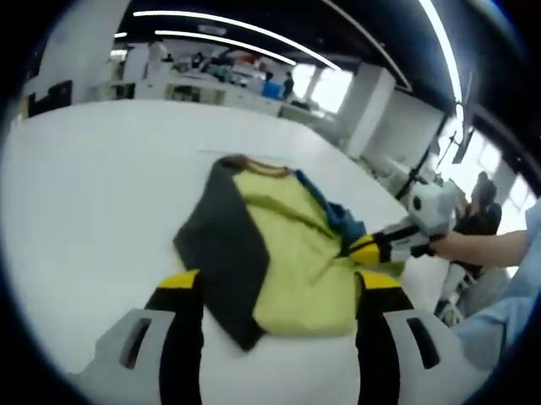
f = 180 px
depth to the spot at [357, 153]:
4.3 metres.
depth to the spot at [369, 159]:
4.6 metres.
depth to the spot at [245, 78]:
4.8 metres.
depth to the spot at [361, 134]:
4.0 metres.
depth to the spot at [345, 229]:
0.3 metres.
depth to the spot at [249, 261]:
0.2 metres.
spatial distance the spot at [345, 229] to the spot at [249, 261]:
0.2 metres.
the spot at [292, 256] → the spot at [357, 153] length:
4.8 metres.
